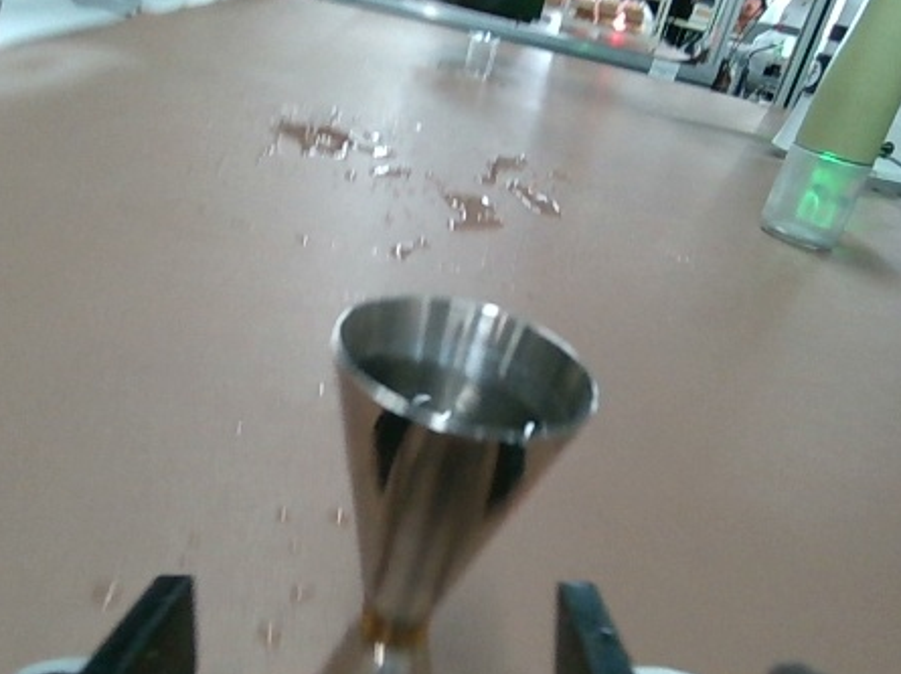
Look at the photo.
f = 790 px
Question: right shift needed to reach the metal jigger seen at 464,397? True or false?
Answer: true

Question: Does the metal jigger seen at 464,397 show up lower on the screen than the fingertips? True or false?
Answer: false

